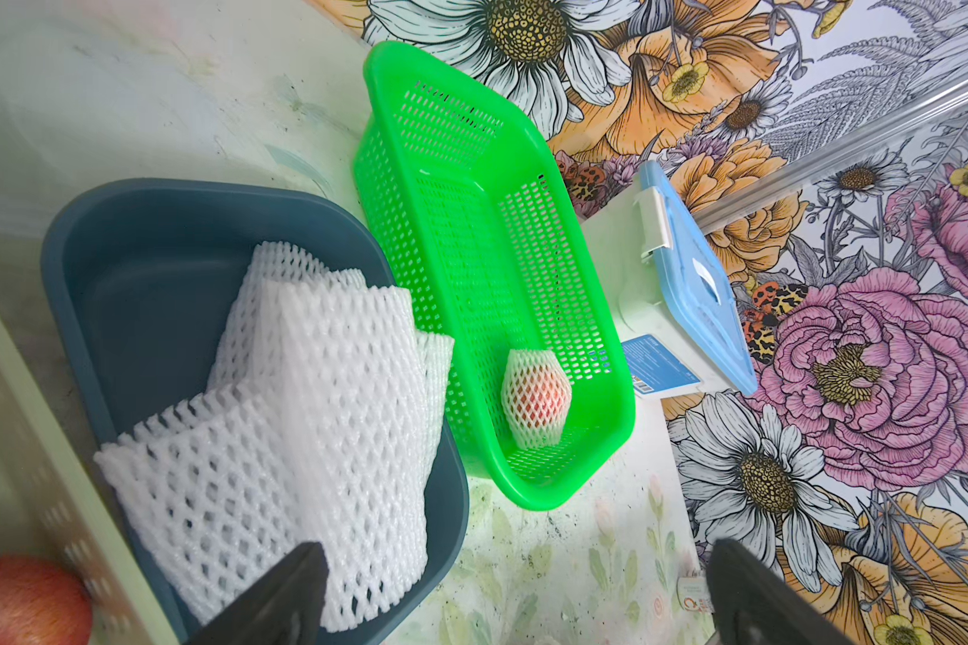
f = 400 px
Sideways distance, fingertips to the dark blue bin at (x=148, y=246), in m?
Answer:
Probably 0.208 metres left.
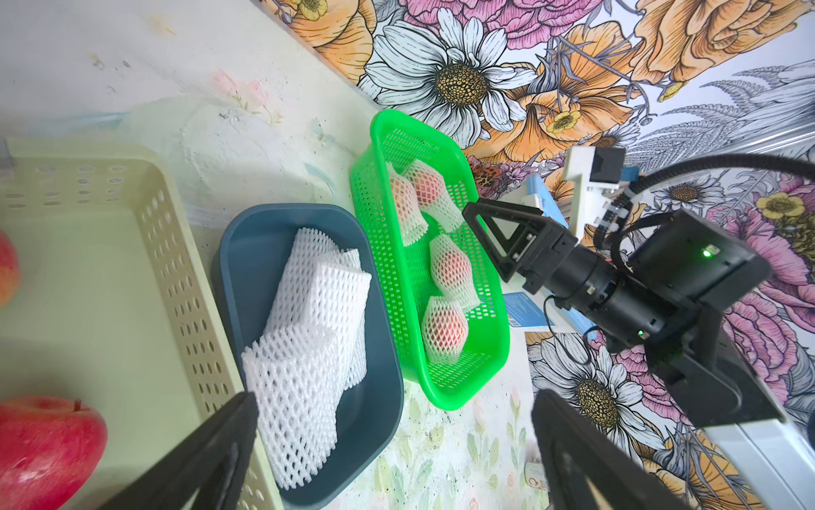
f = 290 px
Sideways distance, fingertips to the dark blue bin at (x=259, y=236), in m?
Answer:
Probably 0.149 metres left.
